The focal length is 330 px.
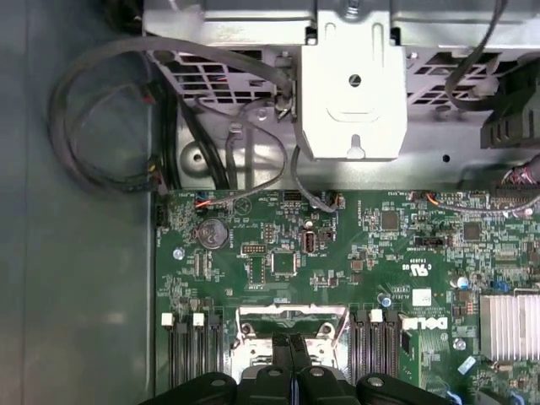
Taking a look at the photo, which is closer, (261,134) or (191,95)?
(191,95)

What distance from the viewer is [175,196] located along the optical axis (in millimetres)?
232

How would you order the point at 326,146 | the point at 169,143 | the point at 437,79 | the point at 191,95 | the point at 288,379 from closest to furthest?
1. the point at 288,379
2. the point at 326,146
3. the point at 437,79
4. the point at 191,95
5. the point at 169,143

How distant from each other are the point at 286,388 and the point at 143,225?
156mm

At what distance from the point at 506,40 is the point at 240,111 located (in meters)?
0.160

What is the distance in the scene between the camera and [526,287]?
0.760 ft

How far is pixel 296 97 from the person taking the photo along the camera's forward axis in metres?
0.167

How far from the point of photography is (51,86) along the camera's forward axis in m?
0.123

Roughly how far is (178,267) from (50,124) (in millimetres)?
133

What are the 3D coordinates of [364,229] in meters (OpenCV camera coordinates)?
(0.065, 0.016, 0.232)

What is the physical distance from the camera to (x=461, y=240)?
23.2 cm

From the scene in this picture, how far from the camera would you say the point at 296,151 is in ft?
0.576

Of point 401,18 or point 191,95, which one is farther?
point 191,95

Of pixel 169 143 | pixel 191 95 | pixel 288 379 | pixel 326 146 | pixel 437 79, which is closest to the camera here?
pixel 288 379

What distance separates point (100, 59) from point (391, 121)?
12.2cm

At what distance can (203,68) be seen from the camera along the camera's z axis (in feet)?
0.597

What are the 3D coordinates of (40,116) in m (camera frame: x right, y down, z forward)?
(-0.082, -0.032, 0.118)

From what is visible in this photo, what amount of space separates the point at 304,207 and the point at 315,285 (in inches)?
2.13

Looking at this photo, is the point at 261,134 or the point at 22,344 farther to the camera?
the point at 261,134

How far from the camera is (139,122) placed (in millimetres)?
210

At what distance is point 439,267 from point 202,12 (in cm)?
21.4

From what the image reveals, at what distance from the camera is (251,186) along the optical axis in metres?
0.247

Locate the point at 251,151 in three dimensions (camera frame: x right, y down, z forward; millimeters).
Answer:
(-14, -41, 248)
